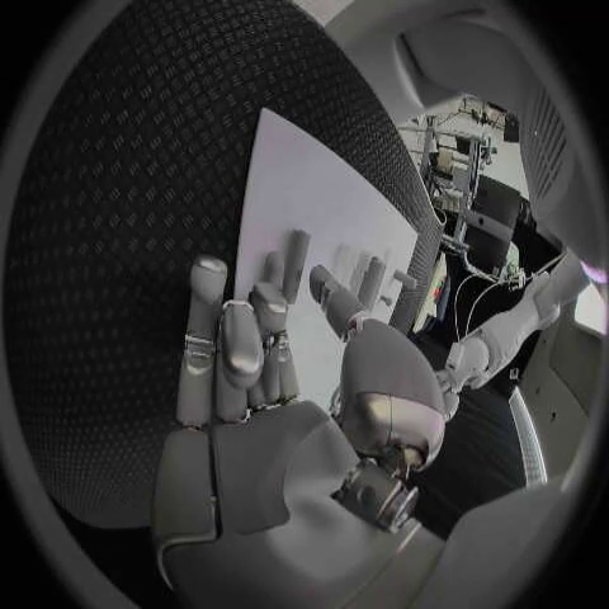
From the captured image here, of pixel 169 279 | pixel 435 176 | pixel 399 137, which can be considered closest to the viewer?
pixel 169 279

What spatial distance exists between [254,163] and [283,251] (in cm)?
6.0

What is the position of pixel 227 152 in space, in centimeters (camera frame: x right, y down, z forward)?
(-4.8, -7.9, 8.9)

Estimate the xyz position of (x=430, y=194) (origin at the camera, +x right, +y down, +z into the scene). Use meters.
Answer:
(0.975, -0.651, 0.951)

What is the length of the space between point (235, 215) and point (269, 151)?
0.04 metres

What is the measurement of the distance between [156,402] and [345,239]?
0.23 m

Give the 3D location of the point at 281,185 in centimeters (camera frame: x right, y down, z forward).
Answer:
(-1.5, -7.0, 11.4)

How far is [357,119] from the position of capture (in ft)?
0.42

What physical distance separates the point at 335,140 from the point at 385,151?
0.313 ft

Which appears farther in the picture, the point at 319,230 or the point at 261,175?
the point at 319,230

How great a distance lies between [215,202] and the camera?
0.10 metres

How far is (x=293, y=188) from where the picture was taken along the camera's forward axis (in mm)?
121

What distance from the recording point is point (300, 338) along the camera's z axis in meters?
0.19

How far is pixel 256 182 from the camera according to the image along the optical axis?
0.337ft

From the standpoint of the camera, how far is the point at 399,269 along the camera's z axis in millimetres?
305

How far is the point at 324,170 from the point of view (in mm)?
130

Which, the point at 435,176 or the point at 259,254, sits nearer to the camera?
the point at 259,254

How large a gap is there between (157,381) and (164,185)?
12.5 centimetres

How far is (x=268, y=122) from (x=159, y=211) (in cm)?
8.6

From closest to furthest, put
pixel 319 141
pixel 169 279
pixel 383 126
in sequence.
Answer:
pixel 169 279
pixel 319 141
pixel 383 126

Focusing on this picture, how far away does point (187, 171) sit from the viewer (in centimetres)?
7.9

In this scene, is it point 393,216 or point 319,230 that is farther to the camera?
point 393,216

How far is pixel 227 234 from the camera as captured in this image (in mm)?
110
